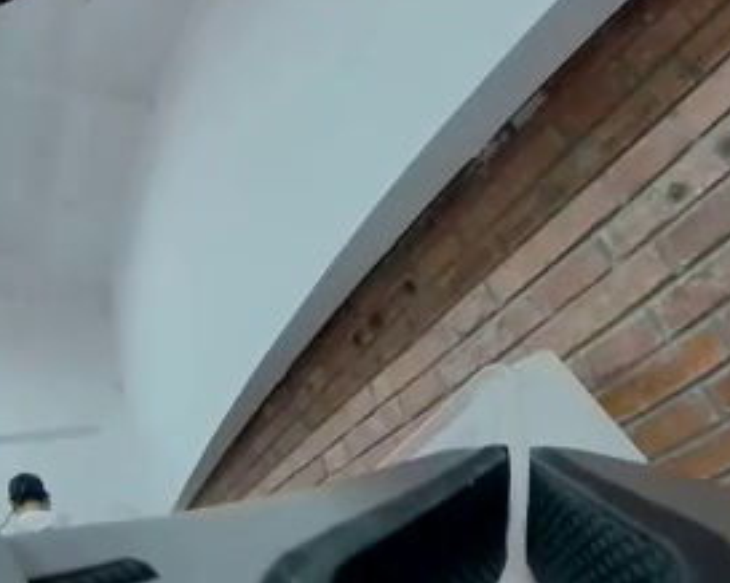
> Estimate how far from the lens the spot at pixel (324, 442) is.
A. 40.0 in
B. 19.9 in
A
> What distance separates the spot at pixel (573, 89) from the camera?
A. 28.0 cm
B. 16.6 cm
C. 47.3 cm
C
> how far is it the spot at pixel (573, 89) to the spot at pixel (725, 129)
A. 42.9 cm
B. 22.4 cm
B
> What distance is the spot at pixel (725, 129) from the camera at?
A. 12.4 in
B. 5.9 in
A
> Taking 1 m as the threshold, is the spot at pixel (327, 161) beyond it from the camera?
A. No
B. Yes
A
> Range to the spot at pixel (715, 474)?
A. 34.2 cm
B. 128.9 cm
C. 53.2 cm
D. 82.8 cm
A
